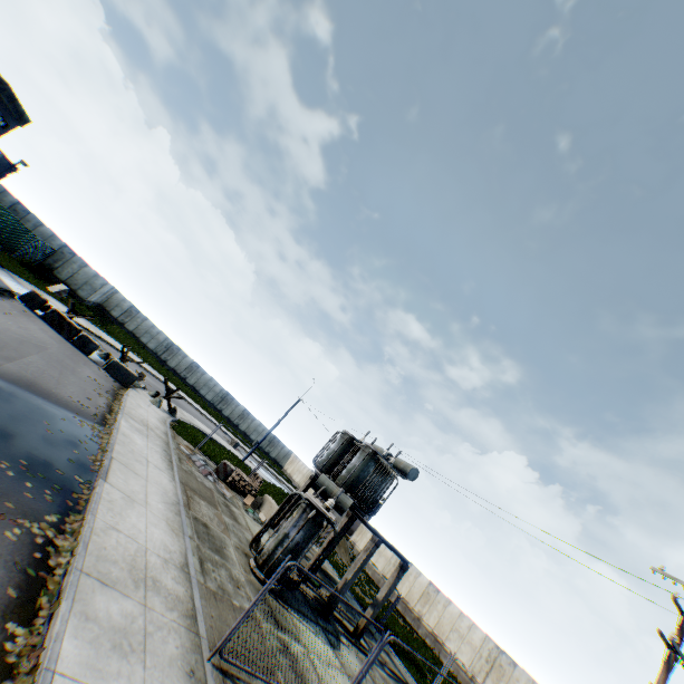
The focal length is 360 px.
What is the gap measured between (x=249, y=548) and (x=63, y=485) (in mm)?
6772

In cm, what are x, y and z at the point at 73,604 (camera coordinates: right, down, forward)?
(-400, 391, 527)

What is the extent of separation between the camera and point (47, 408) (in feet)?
35.1

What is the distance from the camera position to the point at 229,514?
50.1 feet

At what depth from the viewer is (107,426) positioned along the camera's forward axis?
13.4m

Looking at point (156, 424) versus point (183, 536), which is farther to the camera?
point (156, 424)

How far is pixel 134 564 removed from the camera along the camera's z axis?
7.24 m

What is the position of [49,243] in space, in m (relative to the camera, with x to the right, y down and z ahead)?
(-28.19, -9.41, 34.60)

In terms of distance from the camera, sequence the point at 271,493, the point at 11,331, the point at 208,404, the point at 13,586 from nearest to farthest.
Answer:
the point at 13,586 < the point at 11,331 < the point at 271,493 < the point at 208,404

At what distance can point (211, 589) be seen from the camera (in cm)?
879

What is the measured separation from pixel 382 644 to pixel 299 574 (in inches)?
329

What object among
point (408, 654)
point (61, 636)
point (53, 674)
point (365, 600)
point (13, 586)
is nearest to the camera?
point (53, 674)

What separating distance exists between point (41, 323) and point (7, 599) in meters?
18.4

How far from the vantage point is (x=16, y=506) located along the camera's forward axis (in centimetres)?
637

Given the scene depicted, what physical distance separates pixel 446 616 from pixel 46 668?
1287 inches

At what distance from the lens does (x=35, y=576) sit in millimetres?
5447

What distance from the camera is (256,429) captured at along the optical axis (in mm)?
57940

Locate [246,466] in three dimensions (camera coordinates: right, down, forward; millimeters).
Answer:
(-8095, 10595, 30006)

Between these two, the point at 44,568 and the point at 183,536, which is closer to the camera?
the point at 44,568

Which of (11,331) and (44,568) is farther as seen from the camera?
(11,331)

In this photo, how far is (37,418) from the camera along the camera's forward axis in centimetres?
968

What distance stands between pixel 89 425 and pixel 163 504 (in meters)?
4.01

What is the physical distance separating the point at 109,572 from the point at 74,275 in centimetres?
3833
